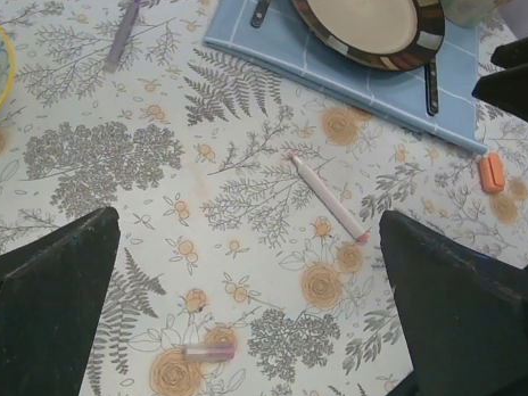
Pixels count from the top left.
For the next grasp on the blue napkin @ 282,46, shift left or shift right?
Right
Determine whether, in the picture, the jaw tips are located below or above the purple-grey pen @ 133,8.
Below
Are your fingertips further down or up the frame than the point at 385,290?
Up
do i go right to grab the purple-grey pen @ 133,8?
No
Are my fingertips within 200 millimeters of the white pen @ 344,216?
No
